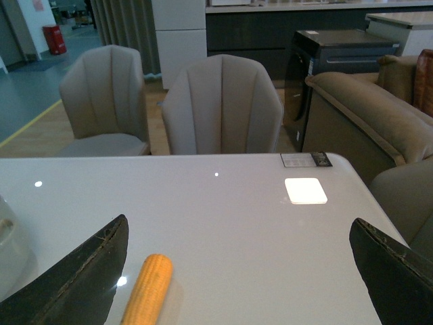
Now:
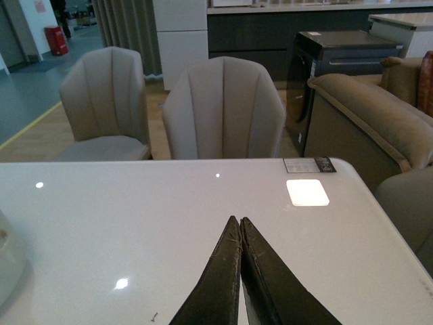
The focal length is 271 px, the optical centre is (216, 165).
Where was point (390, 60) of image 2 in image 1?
[387, 58]
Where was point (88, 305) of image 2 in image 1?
hidden
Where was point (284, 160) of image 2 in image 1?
[281, 154]
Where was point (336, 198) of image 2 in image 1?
[332, 191]
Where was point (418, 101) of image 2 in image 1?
[414, 98]
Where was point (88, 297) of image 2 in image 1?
hidden
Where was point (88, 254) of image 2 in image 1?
hidden
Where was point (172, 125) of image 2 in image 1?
[172, 122]
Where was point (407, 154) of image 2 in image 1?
[402, 149]
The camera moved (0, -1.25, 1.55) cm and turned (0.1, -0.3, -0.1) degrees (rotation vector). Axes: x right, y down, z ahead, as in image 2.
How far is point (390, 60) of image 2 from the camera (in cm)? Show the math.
Match in image 1: (387, 58)
Lens distortion: small
With the camera's turn undone = (387, 58) rotated by (-0.1, 0.3, 0.1) degrees = (389, 58)
Parallax in y = 58 − 60 = -2 px, too small to triangulate
Estimated depth ≈ 141.0 cm
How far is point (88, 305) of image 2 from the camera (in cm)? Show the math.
Match in image 1: hidden, so can't triangulate
Estimated depth ≈ 43.6 cm
